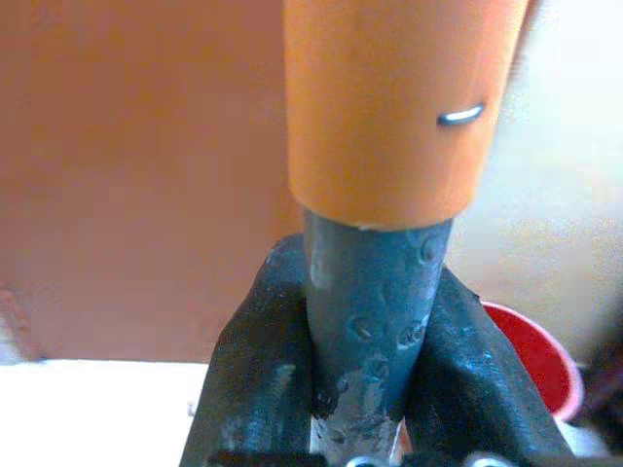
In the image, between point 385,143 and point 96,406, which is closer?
point 385,143

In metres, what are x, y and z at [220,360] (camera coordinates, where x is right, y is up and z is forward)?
(-0.015, -0.020, 0.061)

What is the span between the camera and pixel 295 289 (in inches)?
2.75

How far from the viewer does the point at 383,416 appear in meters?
0.072

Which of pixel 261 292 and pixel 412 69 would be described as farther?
pixel 261 292

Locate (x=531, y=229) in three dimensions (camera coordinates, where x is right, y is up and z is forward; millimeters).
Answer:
(396, 10, 722)

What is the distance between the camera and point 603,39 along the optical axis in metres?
0.519

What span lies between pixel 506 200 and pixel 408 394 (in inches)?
27.07

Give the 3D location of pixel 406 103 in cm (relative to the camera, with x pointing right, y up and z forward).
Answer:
(1.1, 1.6, 4.7)

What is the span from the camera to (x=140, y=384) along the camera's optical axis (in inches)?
34.51

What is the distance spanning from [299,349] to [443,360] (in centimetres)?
2.2

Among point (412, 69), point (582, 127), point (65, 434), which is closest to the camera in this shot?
point (412, 69)

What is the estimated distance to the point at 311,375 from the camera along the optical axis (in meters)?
0.068

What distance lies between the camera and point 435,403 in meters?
0.063

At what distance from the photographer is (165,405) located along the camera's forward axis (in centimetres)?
84.7

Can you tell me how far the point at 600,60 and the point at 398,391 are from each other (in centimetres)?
65.2

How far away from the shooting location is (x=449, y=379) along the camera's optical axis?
59 mm

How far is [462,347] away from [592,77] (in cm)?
65.3

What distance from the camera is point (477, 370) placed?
0.188 ft

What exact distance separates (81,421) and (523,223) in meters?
0.948

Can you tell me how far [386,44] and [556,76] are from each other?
629 millimetres

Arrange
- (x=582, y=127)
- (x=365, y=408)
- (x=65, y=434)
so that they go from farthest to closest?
(x=65, y=434) > (x=582, y=127) > (x=365, y=408)
